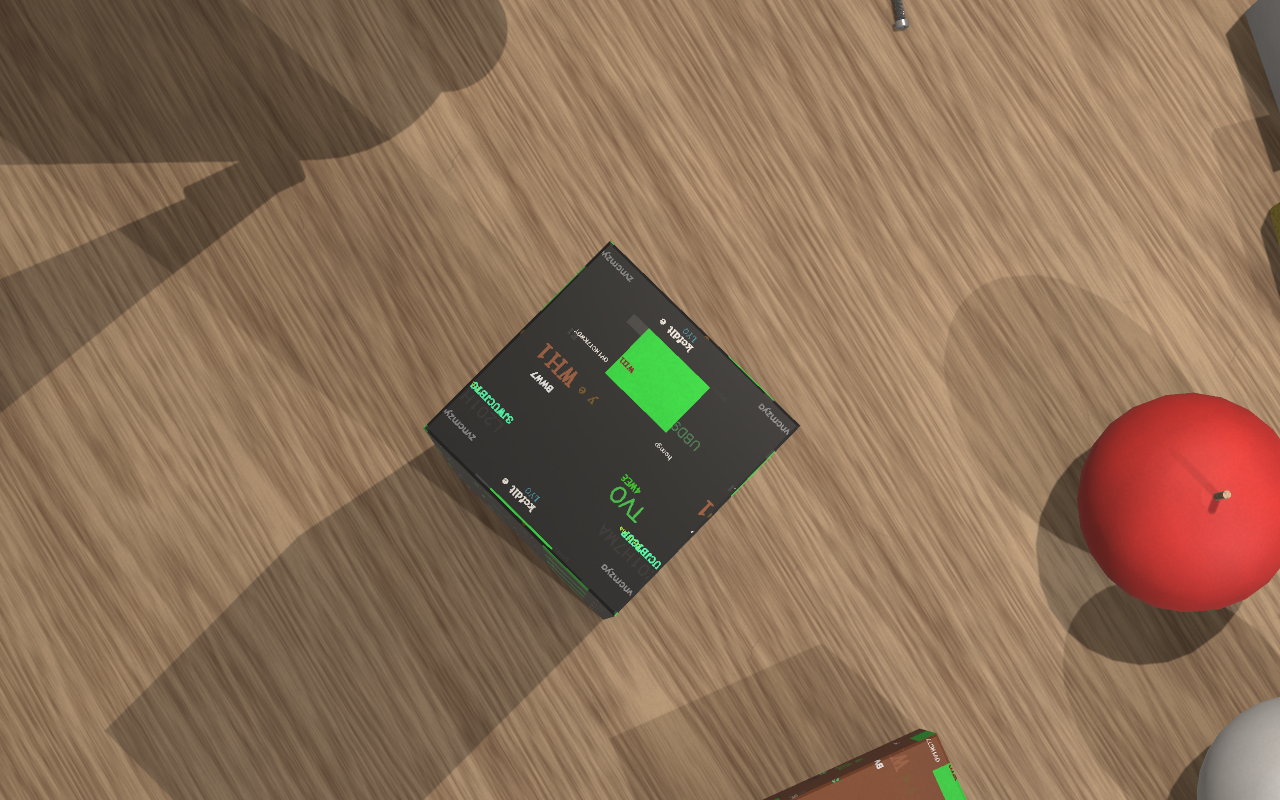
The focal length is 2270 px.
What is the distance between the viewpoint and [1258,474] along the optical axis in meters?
0.698

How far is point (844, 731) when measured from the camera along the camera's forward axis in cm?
74.8

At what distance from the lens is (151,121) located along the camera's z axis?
761 millimetres

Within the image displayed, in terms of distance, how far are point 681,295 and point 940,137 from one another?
10.4 cm

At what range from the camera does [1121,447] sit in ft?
2.331

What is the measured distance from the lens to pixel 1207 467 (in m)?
0.696

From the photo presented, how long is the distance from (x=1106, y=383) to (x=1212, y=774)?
136mm

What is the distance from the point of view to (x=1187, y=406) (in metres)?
0.711

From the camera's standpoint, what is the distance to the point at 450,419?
572mm

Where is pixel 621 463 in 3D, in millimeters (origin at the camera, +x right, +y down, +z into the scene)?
(-5, 16, 572)

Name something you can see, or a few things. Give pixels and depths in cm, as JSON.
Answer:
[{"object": "box", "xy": [609, 431], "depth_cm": 57.3}]

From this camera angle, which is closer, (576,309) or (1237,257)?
(576,309)

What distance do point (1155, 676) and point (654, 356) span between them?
0.871 feet

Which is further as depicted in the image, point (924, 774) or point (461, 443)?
point (924, 774)

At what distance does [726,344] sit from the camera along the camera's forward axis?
0.760 metres

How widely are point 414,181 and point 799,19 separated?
14.2 cm

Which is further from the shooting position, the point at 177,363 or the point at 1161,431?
the point at 177,363

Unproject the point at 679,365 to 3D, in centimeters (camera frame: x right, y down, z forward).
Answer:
(1.0, -0.9, 57.5)
